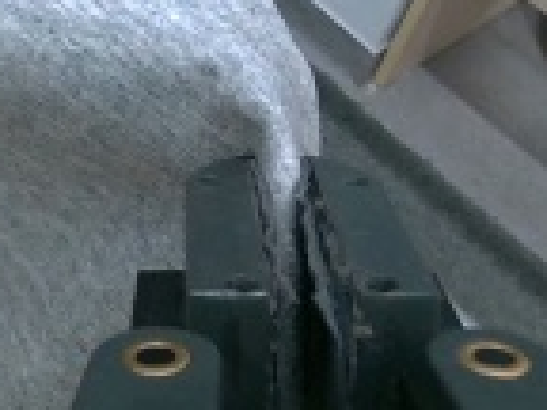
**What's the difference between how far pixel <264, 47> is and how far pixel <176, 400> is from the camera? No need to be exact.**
0.05 m

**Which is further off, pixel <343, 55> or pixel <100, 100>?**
pixel <343, 55>

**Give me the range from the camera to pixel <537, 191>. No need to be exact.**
1.53 m

